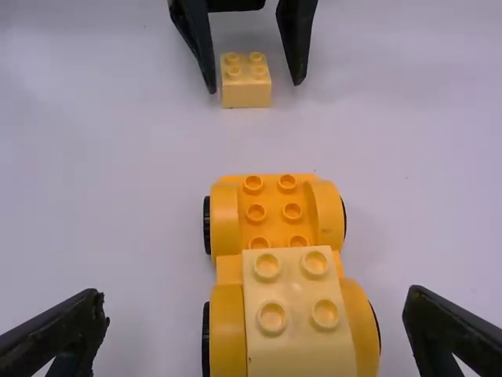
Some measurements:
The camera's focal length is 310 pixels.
(1) Estimate the plain yellow plastic block near 246,82's real width, not how big it looks in the image. (Unit: centimetres) Digits only.
Solution: 3.1
